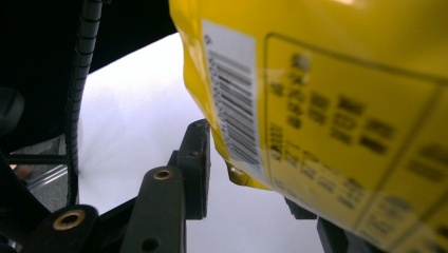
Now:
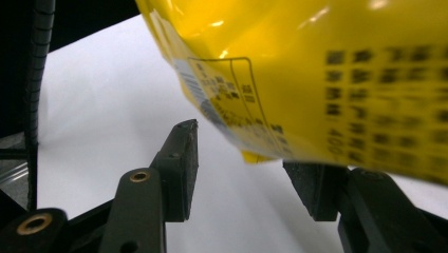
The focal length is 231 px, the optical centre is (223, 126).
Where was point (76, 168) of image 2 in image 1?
[112, 190]
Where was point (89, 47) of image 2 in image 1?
[118, 71]
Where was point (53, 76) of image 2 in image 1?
[87, 99]
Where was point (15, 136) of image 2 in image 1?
[46, 142]
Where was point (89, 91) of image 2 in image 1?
[120, 115]
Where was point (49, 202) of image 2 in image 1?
hidden
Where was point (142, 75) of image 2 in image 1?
[168, 100]
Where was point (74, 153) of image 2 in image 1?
[110, 176]
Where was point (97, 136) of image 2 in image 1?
[130, 160]
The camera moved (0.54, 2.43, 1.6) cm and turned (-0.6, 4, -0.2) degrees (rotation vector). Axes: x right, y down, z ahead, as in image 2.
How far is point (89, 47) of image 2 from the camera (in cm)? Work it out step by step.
Same point in image 1: (118, 71)
Lens distortion: small
With the camera's turn undone = (118, 71) rotated by (0.6, -4, 0.2) degrees = (98, 66)
Parallax in y = 66 − 47 = 19 px
Pixels from centre = 66 − 126 = -60 px
Depth = (focal length × move down − pixels from centre × move ahead) / parallax = (231 × 2.43 − (-60) × 1.6) / 19 = (561.33 − (-96)) / 19 = 657.33 / 19 = 34.6 cm
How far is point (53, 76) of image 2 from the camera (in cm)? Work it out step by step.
Same point in image 1: (87, 99)
Lens distortion: small
With the camera's turn undone = (87, 99) rotated by (0.6, -4, 0.2) degrees = (64, 95)
Parallax in y = 95 − 76 = 19 px
Pixels from centre = 95 − 126 = -31 px
Depth = (focal length × move down − pixels from centre × move ahead) / parallax = (231 × 2.43 − (-31) × 1.6) / 19 = (561.33 − (-49.6)) / 19 = 610.93 / 19 = 32.2 cm
